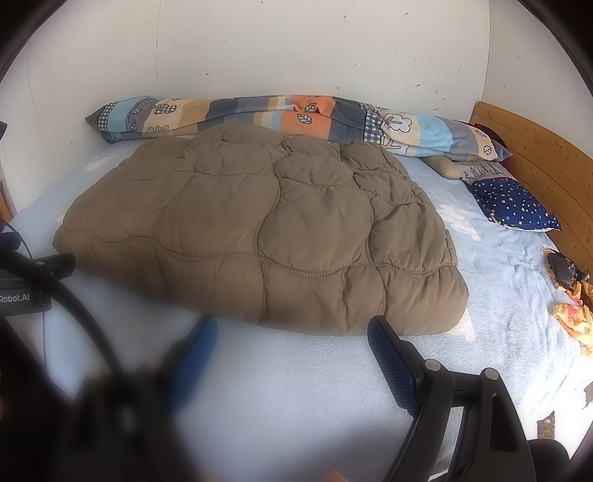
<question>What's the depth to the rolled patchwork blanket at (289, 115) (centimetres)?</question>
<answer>Around 67.9 cm.</answer>
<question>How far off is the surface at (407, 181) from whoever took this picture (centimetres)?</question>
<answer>Around 29.3 cm.</answer>
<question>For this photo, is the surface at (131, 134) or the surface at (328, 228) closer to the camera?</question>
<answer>The surface at (328, 228).</answer>
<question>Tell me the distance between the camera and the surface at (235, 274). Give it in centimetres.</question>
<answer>Around 17.4 cm.</answer>
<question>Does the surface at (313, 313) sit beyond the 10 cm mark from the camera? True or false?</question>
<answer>True.</answer>
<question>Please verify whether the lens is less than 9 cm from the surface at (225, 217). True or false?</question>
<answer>False.</answer>
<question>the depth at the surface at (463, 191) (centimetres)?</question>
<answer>Around 57.0 cm.</answer>
